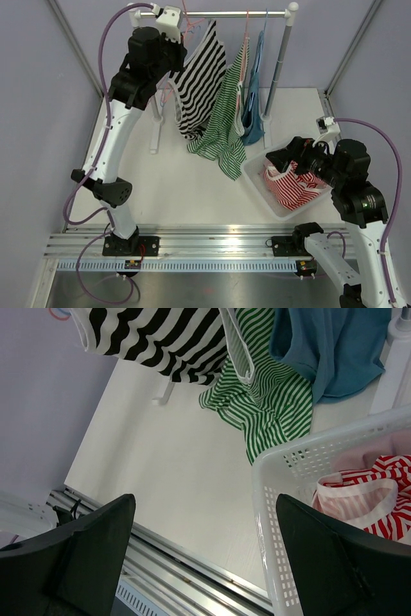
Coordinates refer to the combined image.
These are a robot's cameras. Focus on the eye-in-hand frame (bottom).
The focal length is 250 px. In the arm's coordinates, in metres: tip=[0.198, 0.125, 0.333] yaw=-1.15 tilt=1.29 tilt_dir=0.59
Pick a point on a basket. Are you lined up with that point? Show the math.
Basket: pixel (269, 500)
Where the gripper would land if lowered straight down: (305, 537)
Offset right in the picture ≈ -0.029 m
Offset up in the picture ≈ 0.049 m
Picture right, in the arm's axes = (cos(yaw), sin(yaw)) = (cos(-1.15), sin(-1.15)) = (0.408, -0.913)
Picture up, in the arm's axes = (-sin(yaw), cos(yaw)) = (0.913, 0.408)
Move = offset right × picture right + offset up × picture up = -0.029 × (0.408, -0.913) + 0.049 × (0.913, 0.408) = (0.033, 0.046) m
New position = tip + move = (0.198, 0.125) + (0.033, 0.046) = (0.231, 0.171) m
Distance to move = √(0.033² + 0.046²) = 0.057 m
Lined up (within 0.02 m)? 0.057 ≥ 0.02, so no
